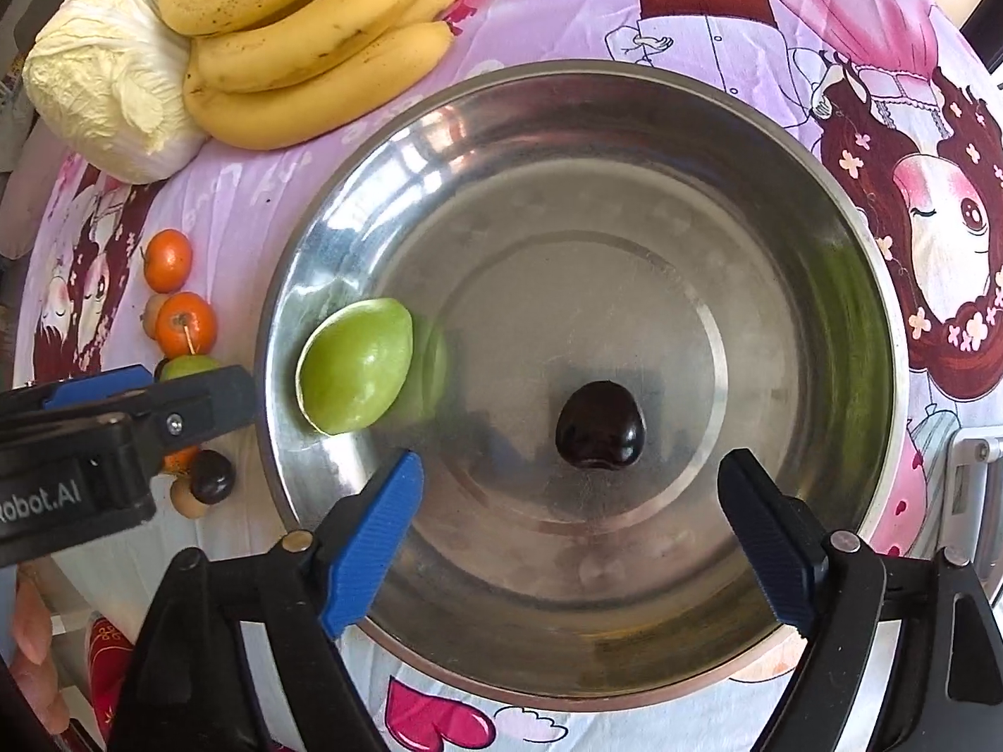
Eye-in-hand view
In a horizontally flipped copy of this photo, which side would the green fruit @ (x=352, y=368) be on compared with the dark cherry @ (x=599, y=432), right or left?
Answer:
right
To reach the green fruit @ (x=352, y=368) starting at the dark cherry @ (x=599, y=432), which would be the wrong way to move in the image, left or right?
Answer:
right
